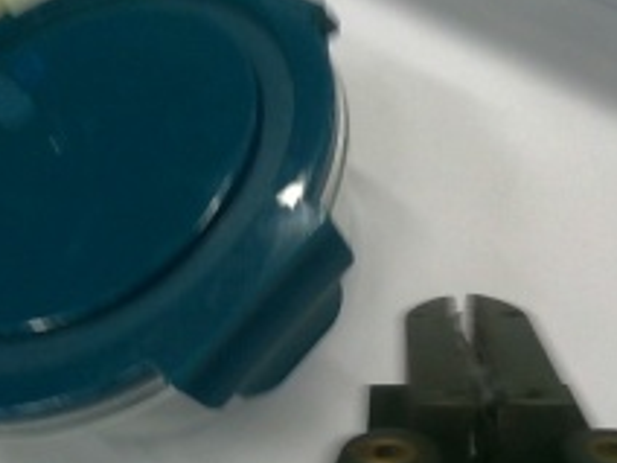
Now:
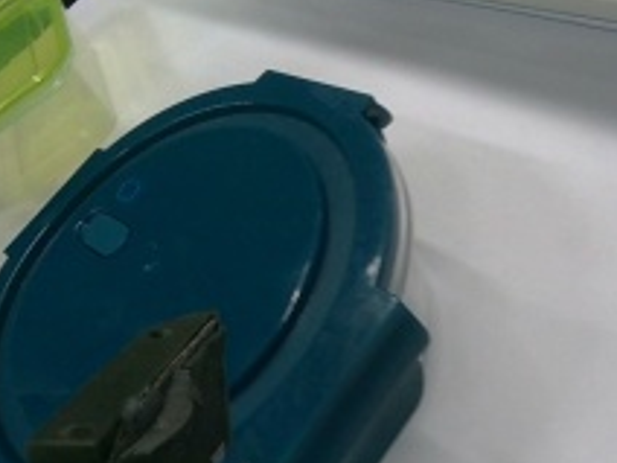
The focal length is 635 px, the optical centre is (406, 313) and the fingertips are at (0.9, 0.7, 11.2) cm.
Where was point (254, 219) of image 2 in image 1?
[181, 114]
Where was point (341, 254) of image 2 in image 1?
[272, 163]
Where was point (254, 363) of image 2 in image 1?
[166, 262]
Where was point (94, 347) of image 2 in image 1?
out of view
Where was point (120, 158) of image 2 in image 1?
[36, 25]
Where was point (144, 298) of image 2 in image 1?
[46, 178]
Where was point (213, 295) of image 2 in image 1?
[126, 186]
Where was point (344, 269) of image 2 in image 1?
[273, 179]
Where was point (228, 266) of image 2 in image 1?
[147, 159]
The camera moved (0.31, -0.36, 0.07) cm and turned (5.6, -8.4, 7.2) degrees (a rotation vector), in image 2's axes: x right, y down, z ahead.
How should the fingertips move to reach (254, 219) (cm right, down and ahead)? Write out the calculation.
Same point in image 1: (181, 114)
Lens distortion: small, but the shift is too small to rely on once the turn is undone
Estimated depth ≈ 17.4 cm
Right of the camera = (x − centre x) × depth ÷ focal length = (254 − 406) × 17.4 ÷ 635 = -4.2 cm
Down from the camera = (y − centre y) × depth ÷ focal length = (219 − 313) × 17.4 ÷ 635 = -2.6 cm
From the fingertips = (right, down, depth) − fingertips = (-4.2, -2.6, 17.4) − (0.9, 0.7, 11.2) = (-5.1, -3.3, 6.2) cm
Is that point where the fingertips would close? no
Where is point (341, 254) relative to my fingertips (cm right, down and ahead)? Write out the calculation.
Same point in image 1: (272, 163)
Lens distortion: small, but the shift is too small to rely on once the turn is undone
Estimated depth ≈ 15.7 cm
Right of the camera = (x − centre x) × depth ÷ focal length = (341 − 406) × 15.7 ÷ 635 = -1.6 cm
Down from the camera = (y − centre y) × depth ÷ focal length = (254 − 313) × 15.7 ÷ 635 = -1.5 cm
From the fingertips = (right, down, depth) − fingertips = (-1.6, -1.5, 15.7) − (0.9, 0.7, 11.2) = (-2.5, -2.2, 4.5) cm
Is that point where the fingertips would close? no
